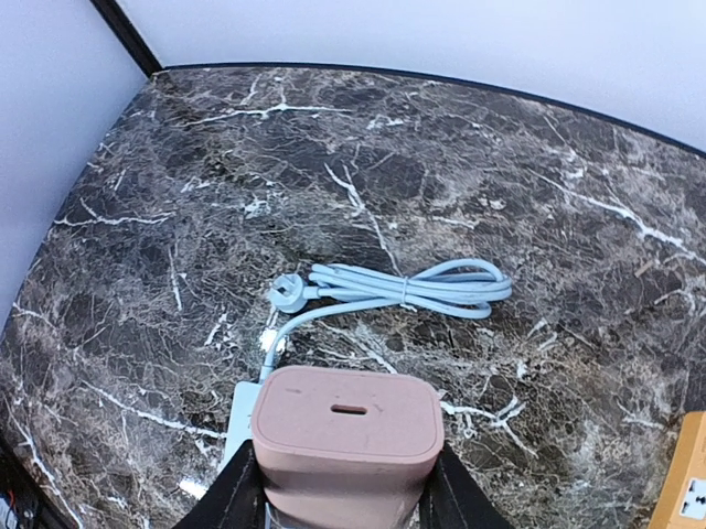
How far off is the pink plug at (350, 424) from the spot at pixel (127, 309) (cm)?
Around 42.1 cm, point to point.
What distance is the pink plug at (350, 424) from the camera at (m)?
I'd say 0.076 m.
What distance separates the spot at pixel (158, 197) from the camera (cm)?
46.6 cm.
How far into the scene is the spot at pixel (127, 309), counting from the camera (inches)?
The depth is 16.0 in.
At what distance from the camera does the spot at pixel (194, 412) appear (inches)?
The spot at pixel (194, 412) sits about 13.3 in away.
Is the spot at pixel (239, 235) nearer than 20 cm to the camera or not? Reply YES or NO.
NO
